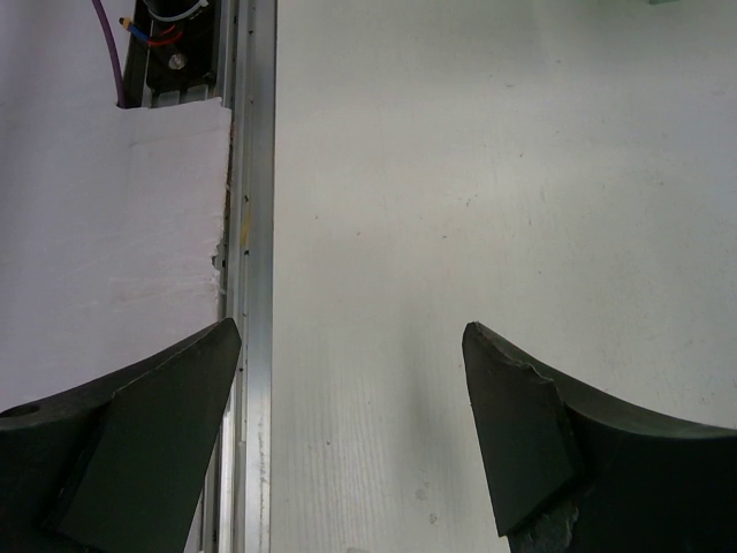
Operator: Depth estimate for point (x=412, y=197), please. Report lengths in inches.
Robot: 13.8in.
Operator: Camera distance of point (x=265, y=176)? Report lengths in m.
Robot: 0.387m.
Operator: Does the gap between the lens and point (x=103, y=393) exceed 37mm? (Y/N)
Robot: Y.
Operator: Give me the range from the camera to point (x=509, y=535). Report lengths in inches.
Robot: 4.1in.
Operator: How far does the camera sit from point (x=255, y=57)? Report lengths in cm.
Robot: 44.7cm.
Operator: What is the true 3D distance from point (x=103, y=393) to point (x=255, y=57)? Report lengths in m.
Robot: 0.442m.
